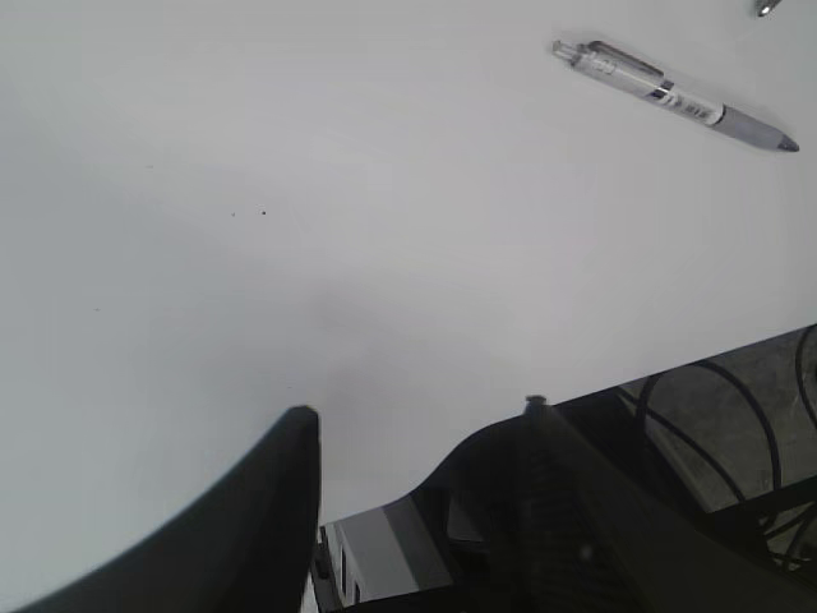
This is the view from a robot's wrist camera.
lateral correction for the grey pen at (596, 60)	Right
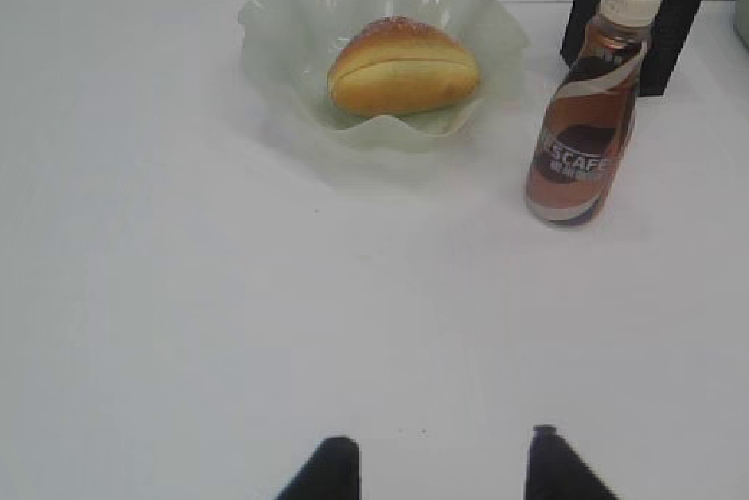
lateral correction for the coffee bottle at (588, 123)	Right
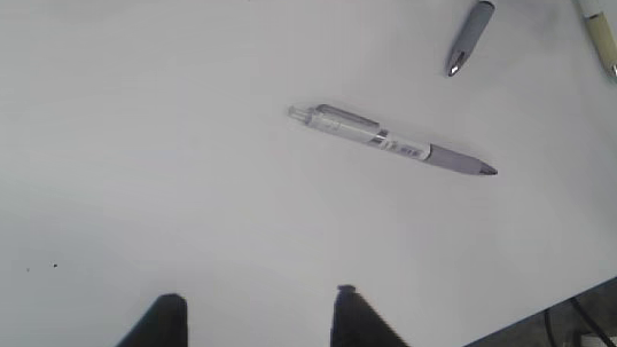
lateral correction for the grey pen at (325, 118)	Right
